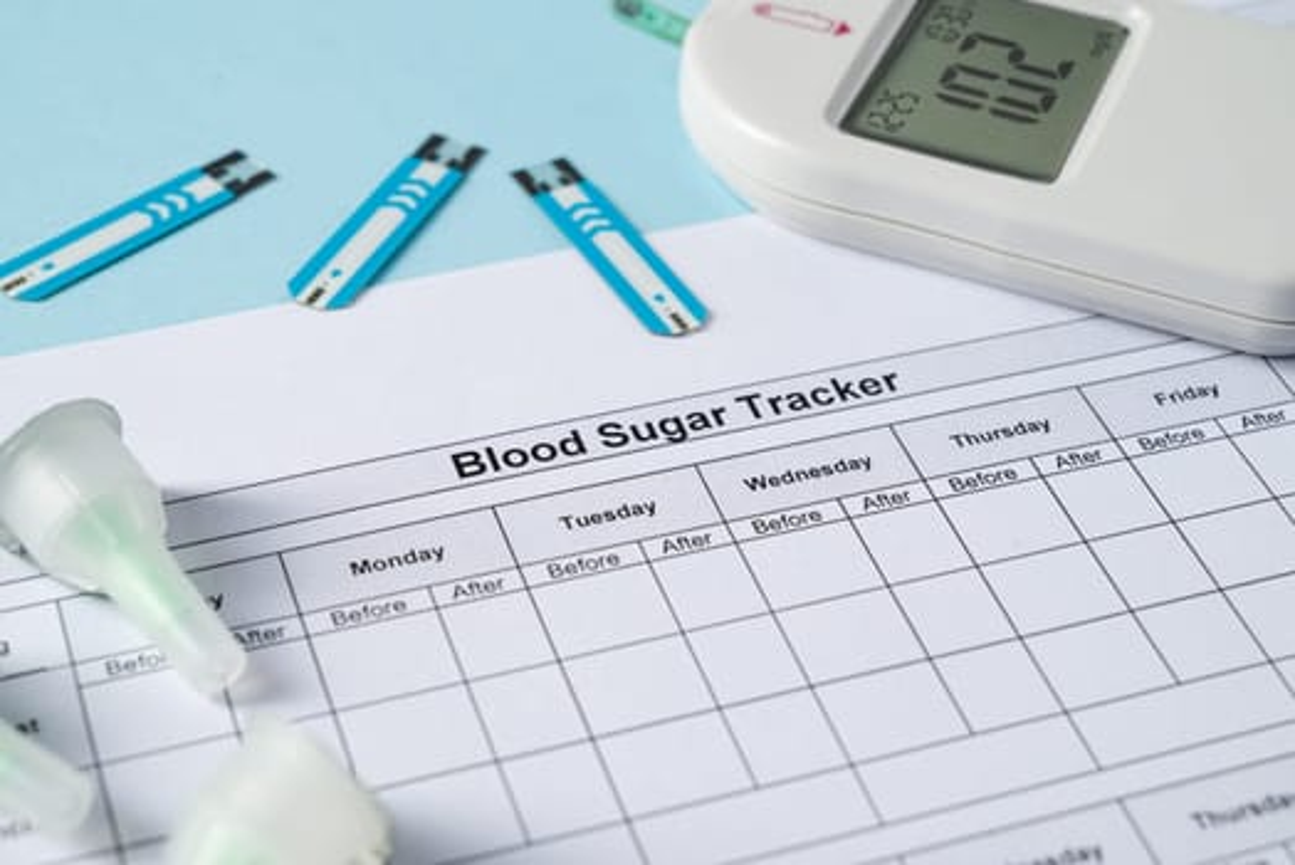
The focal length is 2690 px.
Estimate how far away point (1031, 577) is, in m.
0.283
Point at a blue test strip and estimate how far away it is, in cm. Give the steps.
Position in the image: (614, 248)
Edges: (535, 166), (693, 332)
Size in pixels = √((693 - 535)² + (332 - 166)²) = 229 px
Physical size ≈ 2.7 cm
Distance from the camera = focal length · physical size / size in pixels = 2690 · 2.7 / 229 = 31.7 cm
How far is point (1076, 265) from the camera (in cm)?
30.6
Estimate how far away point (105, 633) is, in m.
0.275
